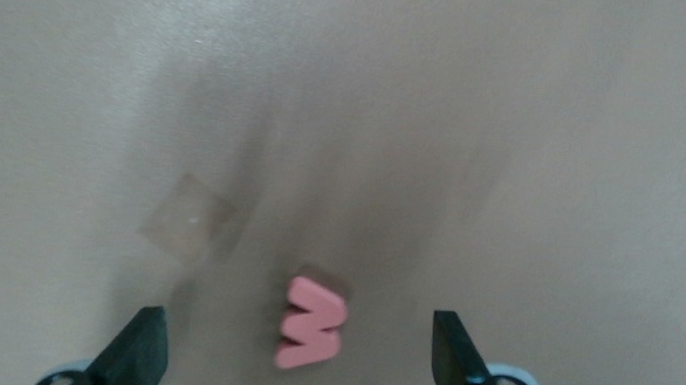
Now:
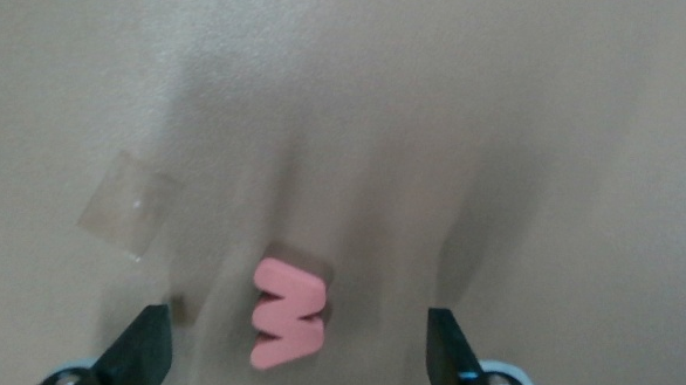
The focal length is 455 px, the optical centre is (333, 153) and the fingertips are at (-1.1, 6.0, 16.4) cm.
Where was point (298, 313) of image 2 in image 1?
[322, 325]
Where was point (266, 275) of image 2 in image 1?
[297, 291]
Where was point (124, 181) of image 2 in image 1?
[186, 200]
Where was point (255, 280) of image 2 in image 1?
[289, 295]
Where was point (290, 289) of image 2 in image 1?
[317, 305]
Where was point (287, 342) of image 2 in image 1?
[308, 348]
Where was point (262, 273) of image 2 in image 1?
[295, 289]
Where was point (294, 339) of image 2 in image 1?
[315, 346]
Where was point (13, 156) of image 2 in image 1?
[86, 165]
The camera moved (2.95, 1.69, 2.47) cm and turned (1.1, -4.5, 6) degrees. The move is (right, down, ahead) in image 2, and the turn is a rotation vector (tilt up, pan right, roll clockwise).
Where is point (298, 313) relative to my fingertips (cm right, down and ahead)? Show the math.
Same point in image 1: (322, 325)
Lens distortion: small
Corrected for the turn = (322, 325) rotated by (-1.1, 4.5, -6) degrees = (376, 334)
Shift in x = 376 − 298 = 78 px
Pixels from centre = 376 − 333 = 43 px
Depth = (focal length × move right − pixels from centre × move ahead) / shift = (455 × 2.95 − 43 × 2.47) / 78 = (1342.25 − 106.21) / 78 = 1236.04 / 78 = 15.8 cm
Right of the camera = (x − centre x) × depth / focal length = (298 − 333) × 15.8 / 455 = -1.2 cm
Down from the camera = (y − centre y) × depth / focal length = (313 − 153) × 15.8 / 455 = 5.6 cm
Offset = (right, down, depth) − fingertips = (-1.2, 5.6, 15.8) − (-1.1, 6.0, 16.4) = (-0.1, -0.4, -0.6) cm
Would the fingertips close on that exact spot? yes
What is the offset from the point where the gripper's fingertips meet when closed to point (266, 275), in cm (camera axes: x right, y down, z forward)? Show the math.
Same point in image 1: (297, 291)
Lens distortion: small
Corrected for the turn = (297, 291) rotated by (-1.1, 4.5, -6) degrees = (348, 301)
Shift in x = 348 − 266 = 82 px
Pixels from centre = 348 − 333 = 15 px
Depth = (focal length × move right − pixels from centre × move ahead) / shift = (455 × 2.95 − 15 × 2.47) / 82 = (1342.25 − 37.05) / 82 = 1305.2 / 82 = 15.9 cm
Right of the camera = (x − centre x) × depth / focal length = (266 − 333) × 15.9 / 455 = -2.3 cm
Down from the camera = (y − centre y) × depth / focal length = (275 − 153) × 15.9 / 455 = 4.3 cm
Offset = (right, down, depth) − fingertips = (-2.3, 4.3, 15.9) − (-1.1, 6.0, 16.4) = (-1.2, -1.7, -0.5) cm
Would the fingertips close on that exact spot? maybe
